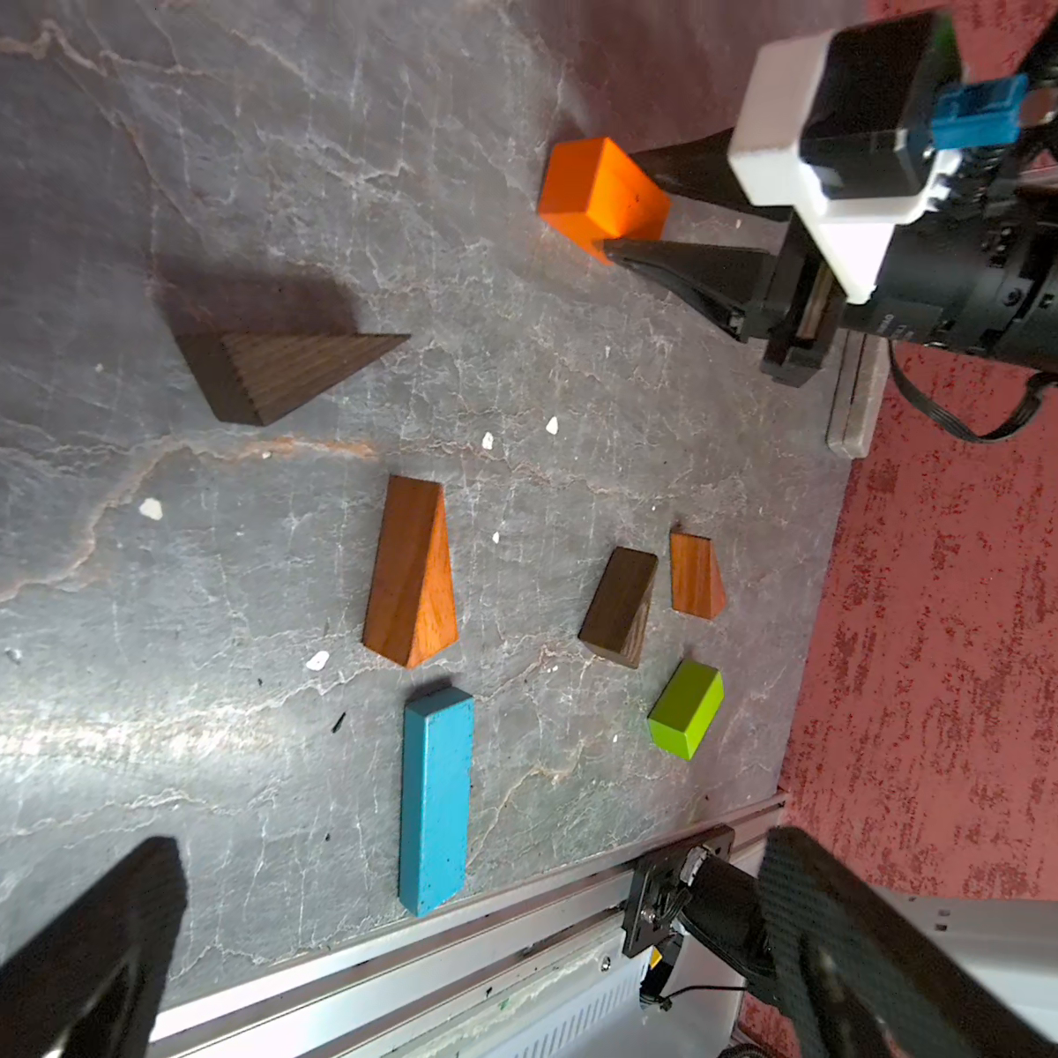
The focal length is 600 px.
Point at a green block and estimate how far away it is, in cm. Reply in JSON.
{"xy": [694, 696], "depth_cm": 43.7}
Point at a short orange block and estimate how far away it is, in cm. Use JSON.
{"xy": [599, 200], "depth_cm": 25.4}
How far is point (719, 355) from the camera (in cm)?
43.2
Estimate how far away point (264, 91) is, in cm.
17.9
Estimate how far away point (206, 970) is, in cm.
20.9
